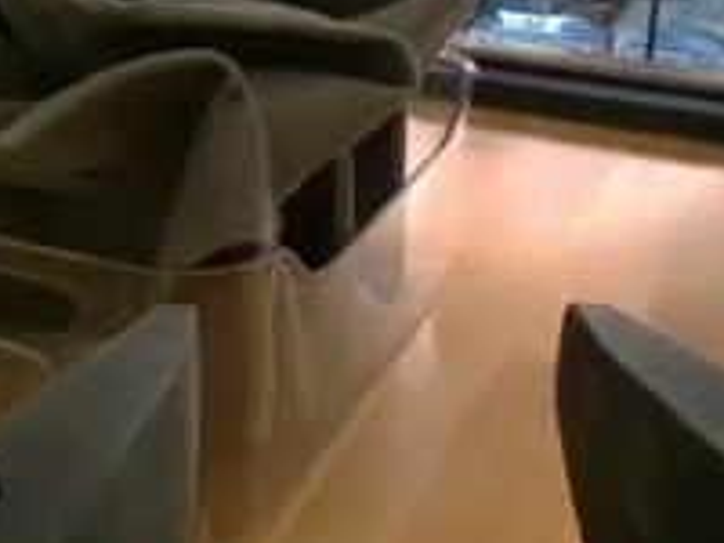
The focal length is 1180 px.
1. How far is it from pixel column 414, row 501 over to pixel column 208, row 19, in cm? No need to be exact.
approximately 19 cm
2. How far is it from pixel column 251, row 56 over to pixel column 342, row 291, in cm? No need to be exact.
approximately 12 cm
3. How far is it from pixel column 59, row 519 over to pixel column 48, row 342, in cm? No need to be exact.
approximately 29 cm
